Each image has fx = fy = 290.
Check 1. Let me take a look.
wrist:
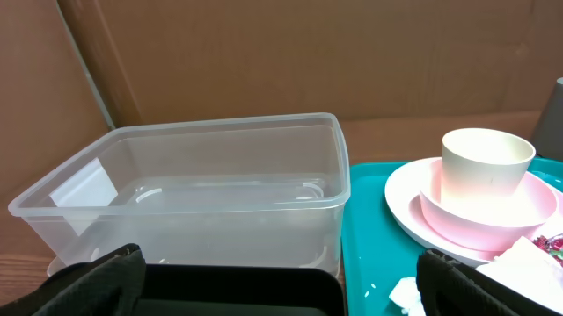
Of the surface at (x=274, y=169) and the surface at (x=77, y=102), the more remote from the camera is the surface at (x=77, y=102).
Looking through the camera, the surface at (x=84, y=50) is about 60.9 centimetres away.
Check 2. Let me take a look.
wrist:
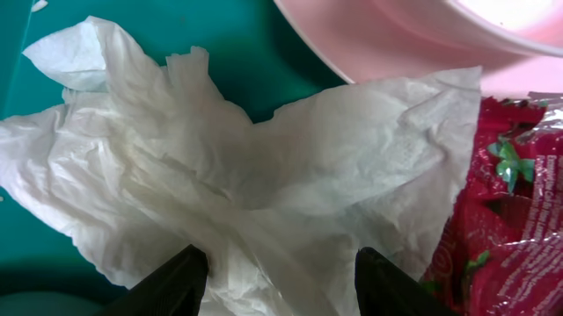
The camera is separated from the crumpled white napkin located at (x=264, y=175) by 8.9 centimetres.
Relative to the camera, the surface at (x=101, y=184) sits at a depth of 8.3 centimetres.
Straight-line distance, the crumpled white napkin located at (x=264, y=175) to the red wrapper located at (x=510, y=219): 6.6 centimetres.
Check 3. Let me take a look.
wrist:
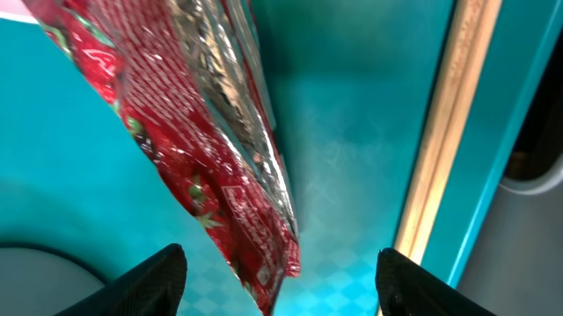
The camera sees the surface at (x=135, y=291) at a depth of 6.4 centimetres.
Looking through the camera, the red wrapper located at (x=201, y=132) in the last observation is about 8.1 centimetres away.
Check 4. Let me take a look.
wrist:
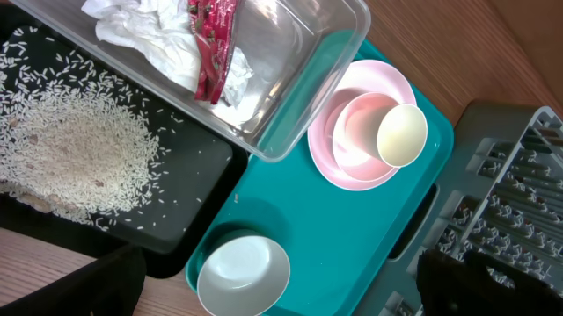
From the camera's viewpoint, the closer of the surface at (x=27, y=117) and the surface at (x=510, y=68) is the surface at (x=27, y=117).
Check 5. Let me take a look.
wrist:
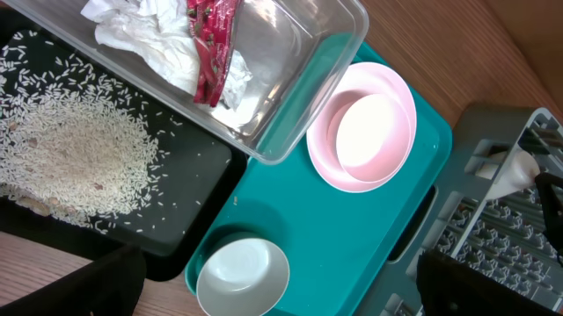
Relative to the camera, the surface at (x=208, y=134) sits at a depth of 35.6 centimetres.
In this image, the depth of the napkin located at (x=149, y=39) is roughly 27.8 centimetres.
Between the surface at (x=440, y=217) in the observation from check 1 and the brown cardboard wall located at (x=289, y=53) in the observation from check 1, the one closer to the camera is the surface at (x=440, y=217) in the observation from check 1.
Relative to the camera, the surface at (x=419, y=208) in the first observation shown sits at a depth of 33.2 centimetres.
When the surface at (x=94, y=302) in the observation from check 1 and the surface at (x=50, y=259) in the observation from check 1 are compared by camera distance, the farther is the surface at (x=50, y=259) in the observation from check 1.
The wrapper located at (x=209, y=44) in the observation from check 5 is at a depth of 28.5 centimetres.
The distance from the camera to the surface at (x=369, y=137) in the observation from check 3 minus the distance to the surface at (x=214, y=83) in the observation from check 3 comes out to 4.8 centimetres.
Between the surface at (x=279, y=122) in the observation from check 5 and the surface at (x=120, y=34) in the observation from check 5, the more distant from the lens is the surface at (x=279, y=122) in the observation from check 5.
